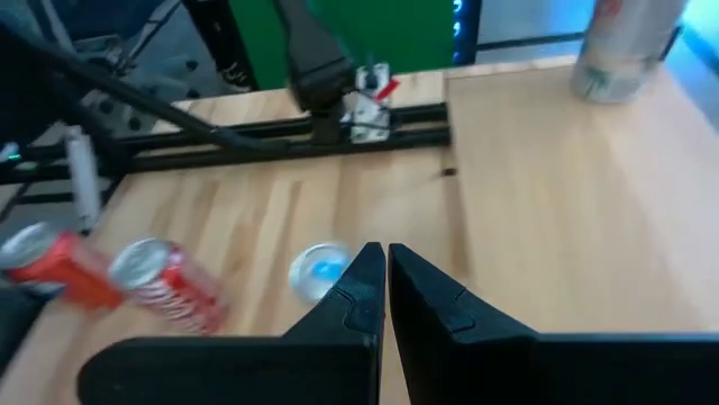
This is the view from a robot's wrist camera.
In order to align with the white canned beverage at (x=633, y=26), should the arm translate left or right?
right

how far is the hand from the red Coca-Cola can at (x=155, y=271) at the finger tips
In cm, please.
28.9 cm

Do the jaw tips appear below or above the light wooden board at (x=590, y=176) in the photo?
below

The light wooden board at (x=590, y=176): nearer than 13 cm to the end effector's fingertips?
no

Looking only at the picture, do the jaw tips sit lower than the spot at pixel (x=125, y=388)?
no

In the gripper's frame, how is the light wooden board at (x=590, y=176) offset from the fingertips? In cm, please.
16.5 cm right, 2.4 cm down and 16.8 cm forward

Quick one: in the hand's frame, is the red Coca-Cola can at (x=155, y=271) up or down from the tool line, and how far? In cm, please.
11.8 cm down

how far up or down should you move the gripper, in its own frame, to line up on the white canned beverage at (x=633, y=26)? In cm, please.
8.1 cm up

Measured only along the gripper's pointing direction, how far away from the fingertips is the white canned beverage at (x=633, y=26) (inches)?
7.7 in

